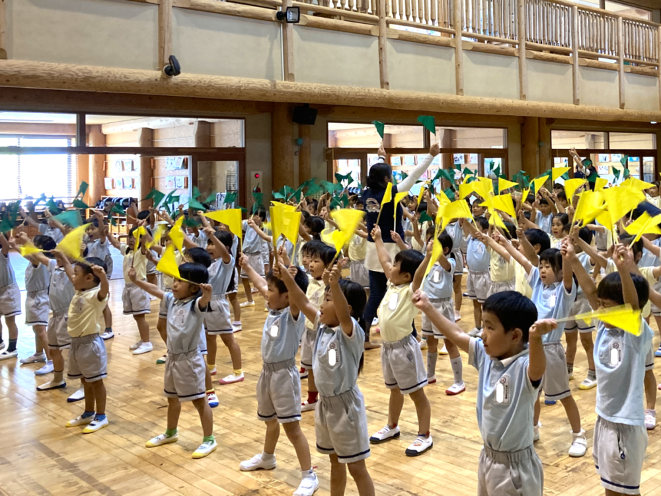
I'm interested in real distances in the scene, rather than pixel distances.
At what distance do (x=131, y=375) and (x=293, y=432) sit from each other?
269cm

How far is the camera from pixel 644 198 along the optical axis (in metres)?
3.29

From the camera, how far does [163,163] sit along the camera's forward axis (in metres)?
10.9

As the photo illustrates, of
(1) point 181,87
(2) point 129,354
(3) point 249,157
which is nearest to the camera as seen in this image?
(2) point 129,354

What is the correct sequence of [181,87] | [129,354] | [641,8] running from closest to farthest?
[129,354] < [181,87] < [641,8]

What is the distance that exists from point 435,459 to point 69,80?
5586 mm

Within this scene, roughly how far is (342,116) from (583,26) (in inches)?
201

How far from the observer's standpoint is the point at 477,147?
1341 cm

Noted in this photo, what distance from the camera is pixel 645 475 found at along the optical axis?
10.9ft

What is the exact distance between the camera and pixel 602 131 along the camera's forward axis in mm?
15484

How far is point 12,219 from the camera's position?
6566 mm

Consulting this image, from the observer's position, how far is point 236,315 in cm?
726

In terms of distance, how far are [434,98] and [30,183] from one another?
668 cm

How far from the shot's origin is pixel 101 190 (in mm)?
13984

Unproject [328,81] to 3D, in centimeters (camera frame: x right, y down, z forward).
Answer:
(-2, -230, 905)

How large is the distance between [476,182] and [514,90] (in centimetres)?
735

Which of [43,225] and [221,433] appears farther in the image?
[43,225]

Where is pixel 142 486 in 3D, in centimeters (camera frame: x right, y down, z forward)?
(-99, 125, 344)

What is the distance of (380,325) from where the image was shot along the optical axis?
393 cm

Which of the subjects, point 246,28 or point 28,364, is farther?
point 246,28

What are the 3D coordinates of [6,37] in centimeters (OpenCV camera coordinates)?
(-329, -214, 665)

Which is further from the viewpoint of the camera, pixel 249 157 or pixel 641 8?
pixel 641 8

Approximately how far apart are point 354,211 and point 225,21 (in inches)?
238
